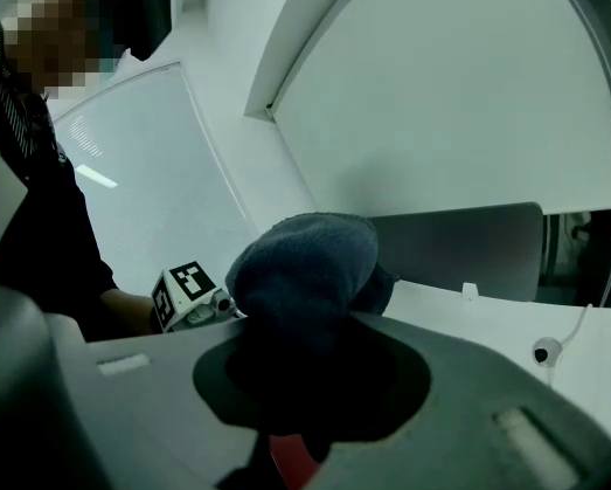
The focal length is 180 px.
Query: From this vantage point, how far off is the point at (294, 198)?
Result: The camera is 1026 millimeters from the point at (294, 198).
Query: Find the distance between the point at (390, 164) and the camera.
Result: Maybe 512 millimeters.
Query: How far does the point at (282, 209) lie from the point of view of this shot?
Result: Maybe 1009 millimeters.
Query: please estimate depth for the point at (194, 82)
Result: About 719 millimeters from the camera.
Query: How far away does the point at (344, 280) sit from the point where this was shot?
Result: Maybe 96 millimeters.
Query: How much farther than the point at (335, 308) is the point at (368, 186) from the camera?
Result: 555 millimeters.
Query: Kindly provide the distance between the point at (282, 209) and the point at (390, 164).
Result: They're about 656 millimeters apart.
